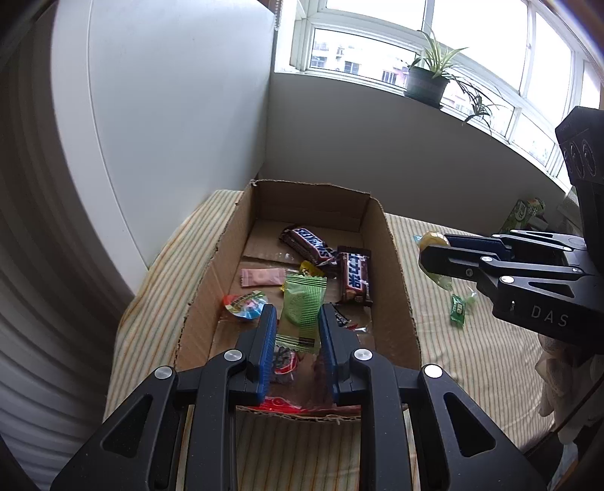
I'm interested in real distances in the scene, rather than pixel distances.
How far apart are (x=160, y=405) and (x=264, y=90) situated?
28.14 inches

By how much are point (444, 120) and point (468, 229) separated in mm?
514

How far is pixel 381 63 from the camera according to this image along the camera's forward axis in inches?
39.58

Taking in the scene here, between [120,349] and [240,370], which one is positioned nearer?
[240,370]

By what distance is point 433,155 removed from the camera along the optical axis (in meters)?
0.654

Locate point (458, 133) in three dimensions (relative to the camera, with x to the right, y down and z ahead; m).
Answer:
(0.547, -0.401, 0.576)

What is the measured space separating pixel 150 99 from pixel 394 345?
0.329 metres

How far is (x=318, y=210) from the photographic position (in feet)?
1.030

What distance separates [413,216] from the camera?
32.92 inches

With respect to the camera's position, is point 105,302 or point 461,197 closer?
point 105,302

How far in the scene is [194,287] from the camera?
233 millimetres

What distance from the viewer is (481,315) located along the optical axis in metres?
0.244

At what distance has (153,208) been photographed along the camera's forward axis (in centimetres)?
22.4

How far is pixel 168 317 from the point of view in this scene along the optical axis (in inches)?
7.93

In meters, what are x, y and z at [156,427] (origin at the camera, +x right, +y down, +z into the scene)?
(-0.038, 0.047, 0.040)

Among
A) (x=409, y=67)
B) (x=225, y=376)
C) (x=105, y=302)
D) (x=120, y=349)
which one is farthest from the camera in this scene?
(x=409, y=67)

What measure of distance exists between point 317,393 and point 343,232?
22.5 centimetres

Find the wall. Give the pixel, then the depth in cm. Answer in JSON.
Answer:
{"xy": [170, 113], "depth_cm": 20.5}

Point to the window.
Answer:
(434, 42)
